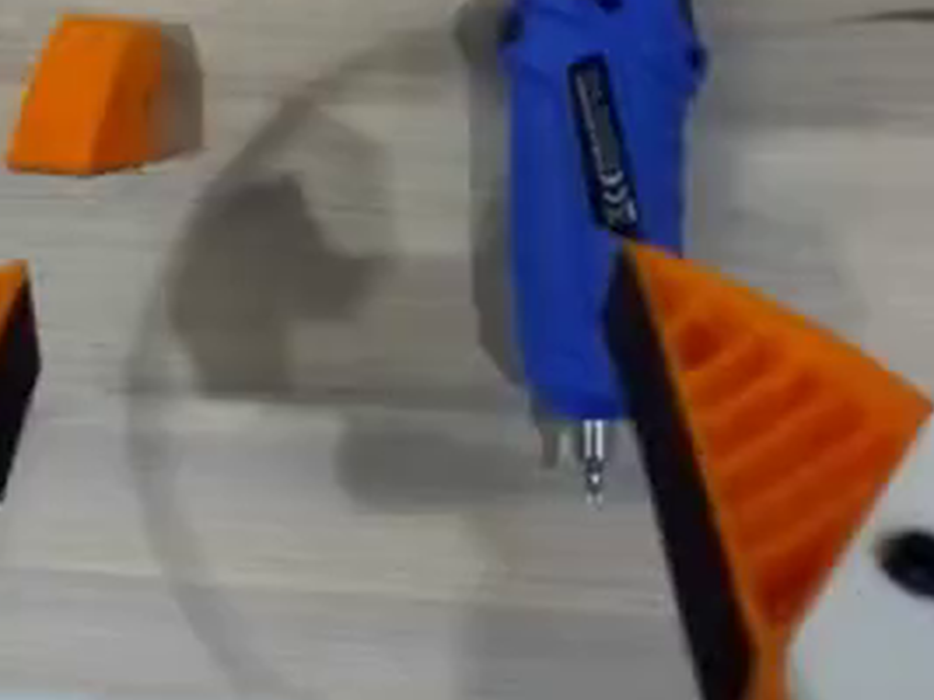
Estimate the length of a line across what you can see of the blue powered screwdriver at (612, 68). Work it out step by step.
True size ≈ 5.1 cm
Opposite edges: (507, 74), (703, 64)
Size in the image = √((703 - 507)² + (74 - 64)²) = 196 px
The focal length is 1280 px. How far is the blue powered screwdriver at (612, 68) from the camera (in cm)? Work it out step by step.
Distance from the camera = focal length · true size / size in the image = 1280 · 5.1 / 196 = 33.3 cm
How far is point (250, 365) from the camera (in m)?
0.379
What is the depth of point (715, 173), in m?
0.366
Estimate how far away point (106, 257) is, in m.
0.380
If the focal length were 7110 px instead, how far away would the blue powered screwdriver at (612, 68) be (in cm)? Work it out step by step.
Distance from the camera = focal length · true size / size in the image = 7110 · 5.1 / 196 = 185.0 cm
